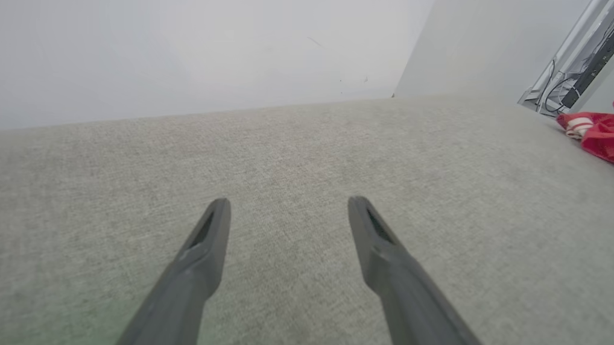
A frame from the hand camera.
From the camera, how far is point 306,262, in millimetres? Roughly is fine. 132
Point 359,94 vs point 307,335: how much deeper into the scene is the first, in millimetres? Roughly is fine. 461
whether point 557,163 is farther from the viewer than point 329,76
Write 1 for yes and 0 for no. 0
What's the distance to point 78,98 from the camera position, in millimetres? Roughly is fine. 305
How far into the scene is point 445,194, counting from the camera, in millimetres? Roughly is fine. 199
Estimate the real-world distance between point 445,194 and point 329,76. I need it in millimetres. Roughly is fine. 349
Judging from the image, how far is point 78,98 from point 306,262, in millimetres? Roughly is fine. 330
